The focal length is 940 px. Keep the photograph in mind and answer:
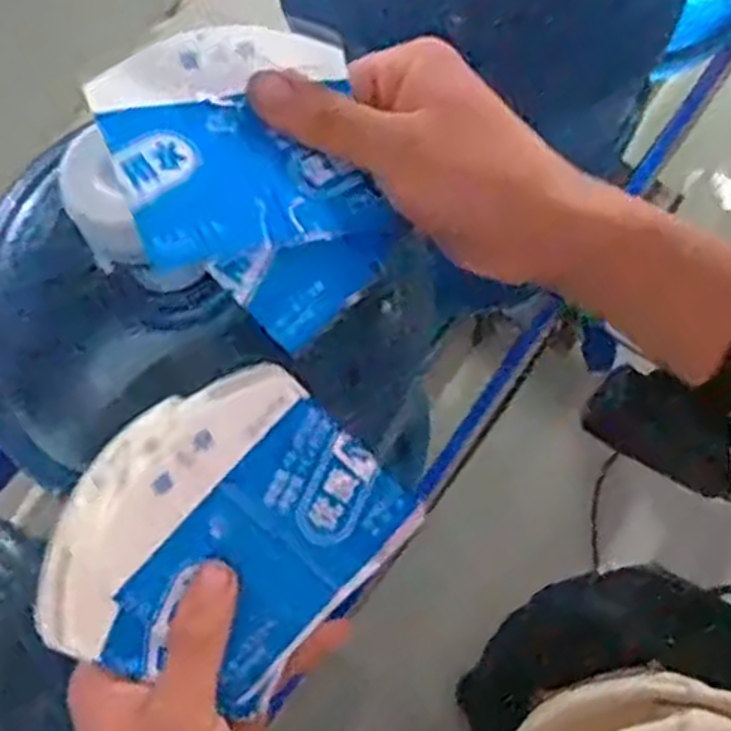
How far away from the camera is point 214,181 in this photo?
34.8 centimetres

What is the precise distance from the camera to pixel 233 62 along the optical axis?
0.36 metres

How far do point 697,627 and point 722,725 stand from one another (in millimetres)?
105

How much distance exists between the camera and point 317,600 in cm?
36.3

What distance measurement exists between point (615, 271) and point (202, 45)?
0.18 metres

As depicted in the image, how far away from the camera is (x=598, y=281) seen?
37.6 centimetres

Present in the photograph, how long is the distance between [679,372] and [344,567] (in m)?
0.17

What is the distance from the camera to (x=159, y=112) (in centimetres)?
34.9

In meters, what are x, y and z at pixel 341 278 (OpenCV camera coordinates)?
(-0.009, -0.032, 0.354)

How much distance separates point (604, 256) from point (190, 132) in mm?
164

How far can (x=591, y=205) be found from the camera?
14.15 inches

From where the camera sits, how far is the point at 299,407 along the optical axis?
355 millimetres

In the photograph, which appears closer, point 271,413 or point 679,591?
point 271,413

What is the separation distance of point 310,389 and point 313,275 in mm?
42

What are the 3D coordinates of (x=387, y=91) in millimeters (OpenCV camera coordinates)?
(9, -106, 368)

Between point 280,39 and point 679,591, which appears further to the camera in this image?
point 679,591

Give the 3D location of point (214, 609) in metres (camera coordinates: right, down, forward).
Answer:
(-0.054, 0.088, 0.342)

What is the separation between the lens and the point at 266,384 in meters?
0.35

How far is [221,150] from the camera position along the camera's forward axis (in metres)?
0.35
